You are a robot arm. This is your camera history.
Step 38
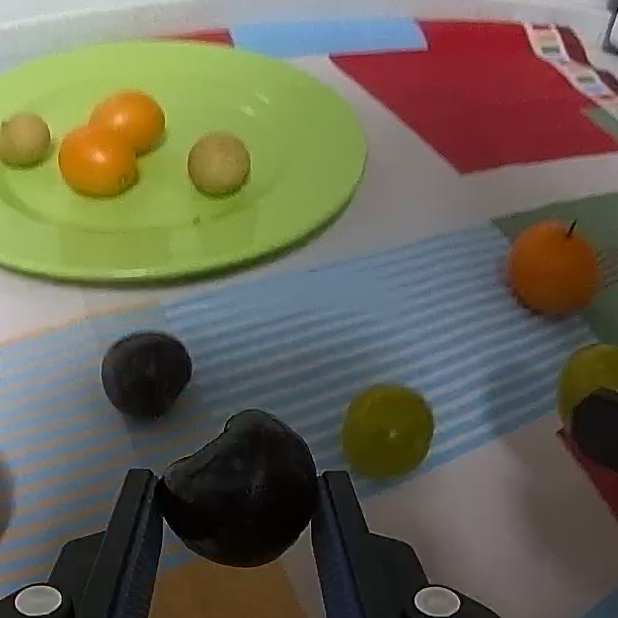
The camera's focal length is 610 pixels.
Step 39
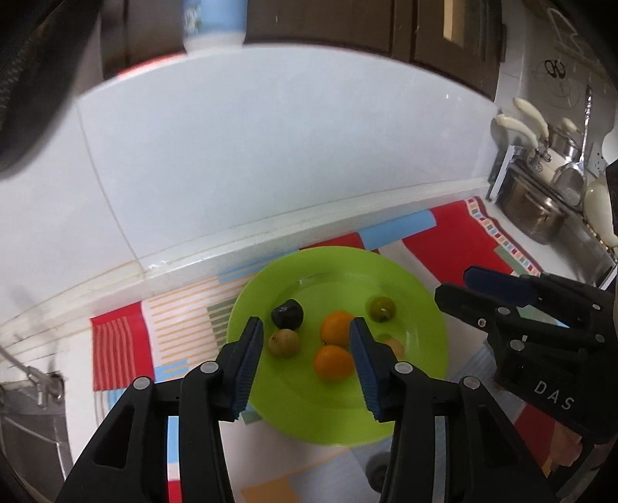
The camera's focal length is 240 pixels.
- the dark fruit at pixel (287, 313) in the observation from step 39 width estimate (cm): 3.0
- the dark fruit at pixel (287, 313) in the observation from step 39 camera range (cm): 21.5
